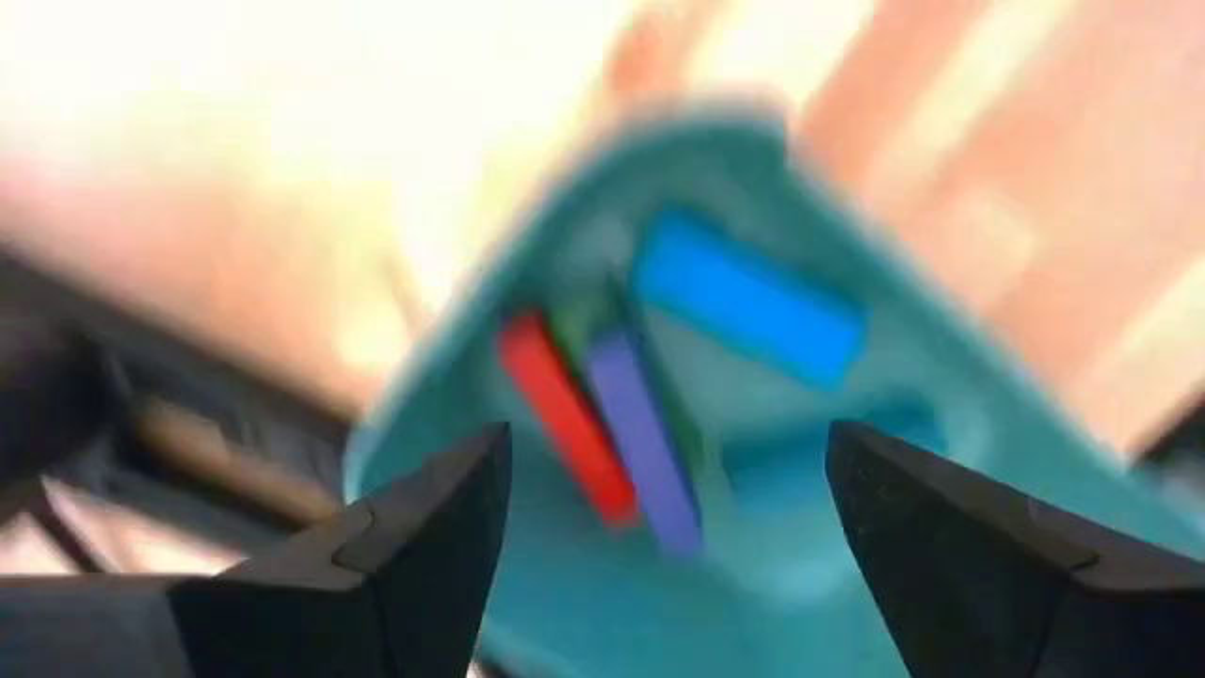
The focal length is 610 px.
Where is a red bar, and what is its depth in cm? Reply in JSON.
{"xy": [541, 377], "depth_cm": 19.6}
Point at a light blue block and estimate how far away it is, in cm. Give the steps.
Location: (776, 319)
Edge pixels: (645, 245), (854, 357)
Apparent size = √((854 - 645)² + (357 - 245)²) = 237 px
Real size ≈ 7.6 cm
Distance = focal length × real size / apparent size = 610 × 7.6 / 237 = 19.6 cm
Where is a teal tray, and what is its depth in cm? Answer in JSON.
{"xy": [605, 611], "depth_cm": 20.9}
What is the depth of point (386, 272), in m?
0.209
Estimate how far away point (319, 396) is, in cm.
23.0
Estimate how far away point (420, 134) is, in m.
0.189
